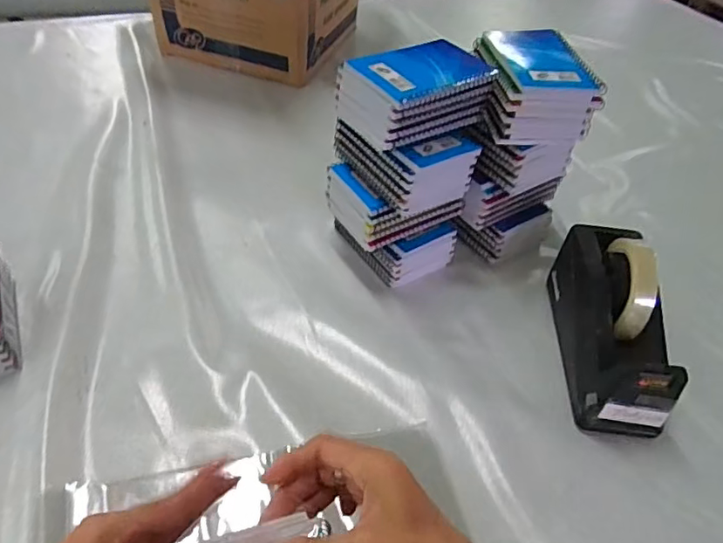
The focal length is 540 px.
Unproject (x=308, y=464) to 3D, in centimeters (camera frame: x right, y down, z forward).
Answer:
(-3.2, 11.5, 32.2)

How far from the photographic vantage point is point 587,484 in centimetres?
47.5

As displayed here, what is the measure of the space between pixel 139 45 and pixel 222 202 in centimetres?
50.6

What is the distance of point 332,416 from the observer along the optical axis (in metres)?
0.500

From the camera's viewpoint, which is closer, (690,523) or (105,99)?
(690,523)

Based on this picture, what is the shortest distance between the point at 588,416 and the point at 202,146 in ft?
2.088

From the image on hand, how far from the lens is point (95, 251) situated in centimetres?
62.9

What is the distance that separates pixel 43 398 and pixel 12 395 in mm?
28

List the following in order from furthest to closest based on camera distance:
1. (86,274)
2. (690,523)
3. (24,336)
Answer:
(86,274) → (24,336) → (690,523)

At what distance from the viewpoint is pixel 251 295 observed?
0.592 meters

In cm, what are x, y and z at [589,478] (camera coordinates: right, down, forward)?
(20.2, 18.3, 47.8)

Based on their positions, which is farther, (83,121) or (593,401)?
(83,121)

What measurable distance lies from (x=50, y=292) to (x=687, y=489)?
25.89 inches

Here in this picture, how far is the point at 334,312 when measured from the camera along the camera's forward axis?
58.4 centimetres

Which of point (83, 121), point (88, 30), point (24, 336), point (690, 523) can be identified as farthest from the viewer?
point (88, 30)

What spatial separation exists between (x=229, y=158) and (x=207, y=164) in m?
0.038

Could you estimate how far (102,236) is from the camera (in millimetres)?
639

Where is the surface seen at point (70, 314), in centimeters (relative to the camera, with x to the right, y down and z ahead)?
(-30.3, 4.5, 56.2)

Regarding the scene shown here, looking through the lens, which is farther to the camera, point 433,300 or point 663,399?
point 433,300

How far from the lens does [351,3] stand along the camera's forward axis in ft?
3.425

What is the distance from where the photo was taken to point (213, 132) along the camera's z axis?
2.805 feet

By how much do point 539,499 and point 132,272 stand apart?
0.462m

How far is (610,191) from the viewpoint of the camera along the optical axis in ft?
2.585
